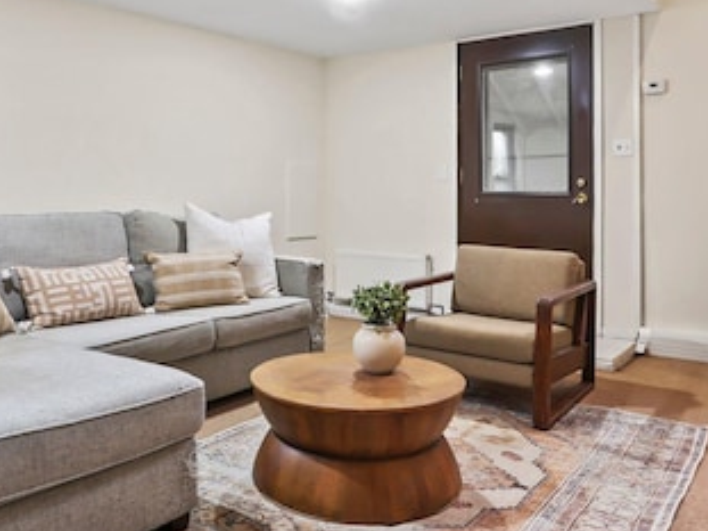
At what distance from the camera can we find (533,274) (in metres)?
3.59

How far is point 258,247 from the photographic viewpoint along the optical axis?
388 centimetres

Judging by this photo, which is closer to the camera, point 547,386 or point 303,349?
point 547,386

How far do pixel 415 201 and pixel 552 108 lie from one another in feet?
3.97

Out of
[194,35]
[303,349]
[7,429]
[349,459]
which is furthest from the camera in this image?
[194,35]

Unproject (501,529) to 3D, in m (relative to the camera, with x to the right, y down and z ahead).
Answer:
(0.43, 0.78, 2.19)

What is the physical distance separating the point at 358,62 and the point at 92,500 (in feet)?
14.5

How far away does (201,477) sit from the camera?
8.13 ft

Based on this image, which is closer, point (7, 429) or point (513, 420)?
point (7, 429)

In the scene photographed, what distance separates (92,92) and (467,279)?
7.88 ft

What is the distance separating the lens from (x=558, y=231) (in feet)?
15.6

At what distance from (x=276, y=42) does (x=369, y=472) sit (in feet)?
12.0

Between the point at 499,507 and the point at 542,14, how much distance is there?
3132mm

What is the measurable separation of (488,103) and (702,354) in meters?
2.09

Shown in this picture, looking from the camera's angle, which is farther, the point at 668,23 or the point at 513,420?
the point at 668,23

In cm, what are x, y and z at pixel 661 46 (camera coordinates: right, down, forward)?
(186, -135, 431)

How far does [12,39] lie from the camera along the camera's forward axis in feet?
11.1

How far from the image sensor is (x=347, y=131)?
5632mm

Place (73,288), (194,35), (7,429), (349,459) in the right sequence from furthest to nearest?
1. (194,35)
2. (73,288)
3. (349,459)
4. (7,429)

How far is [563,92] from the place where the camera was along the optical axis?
15.3ft

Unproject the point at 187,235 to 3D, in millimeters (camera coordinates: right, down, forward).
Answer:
(-973, -179, 3884)

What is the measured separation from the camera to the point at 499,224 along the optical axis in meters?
4.99

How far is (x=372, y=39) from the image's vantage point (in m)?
4.95
